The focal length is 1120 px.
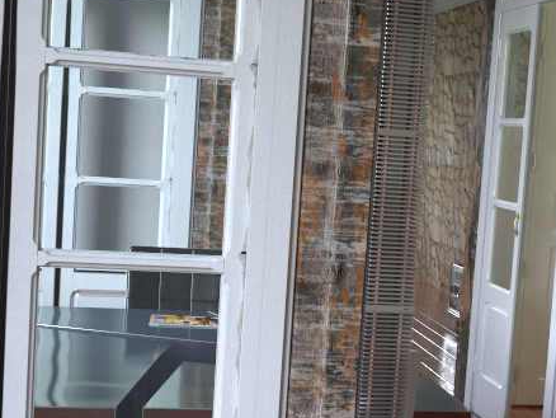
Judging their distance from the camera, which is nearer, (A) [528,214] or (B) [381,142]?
(B) [381,142]

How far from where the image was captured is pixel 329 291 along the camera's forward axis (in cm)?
254

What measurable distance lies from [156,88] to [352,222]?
0.52 meters

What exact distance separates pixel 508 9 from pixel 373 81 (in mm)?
3581

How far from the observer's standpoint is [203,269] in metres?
2.53

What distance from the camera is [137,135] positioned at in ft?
8.17

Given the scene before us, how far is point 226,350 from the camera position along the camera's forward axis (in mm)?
2540

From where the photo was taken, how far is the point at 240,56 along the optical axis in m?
2.49

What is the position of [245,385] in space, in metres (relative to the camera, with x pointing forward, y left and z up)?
(2.54, 0.07, -0.40)

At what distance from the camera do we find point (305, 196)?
252 cm

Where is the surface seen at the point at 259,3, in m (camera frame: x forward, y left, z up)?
(2.49, 0.04, 0.45)

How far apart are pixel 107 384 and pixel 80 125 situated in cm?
57

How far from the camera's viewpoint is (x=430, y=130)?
38.3 feet

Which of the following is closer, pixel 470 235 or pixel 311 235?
pixel 311 235

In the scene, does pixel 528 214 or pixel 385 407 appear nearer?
pixel 385 407

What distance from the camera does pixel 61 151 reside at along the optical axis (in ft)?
8.10

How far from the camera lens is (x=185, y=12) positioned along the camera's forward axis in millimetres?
2485

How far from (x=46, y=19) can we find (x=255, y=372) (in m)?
0.89

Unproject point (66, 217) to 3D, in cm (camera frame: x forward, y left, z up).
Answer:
(248, 45, -2)

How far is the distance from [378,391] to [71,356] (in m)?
0.69

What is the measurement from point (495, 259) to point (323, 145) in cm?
360
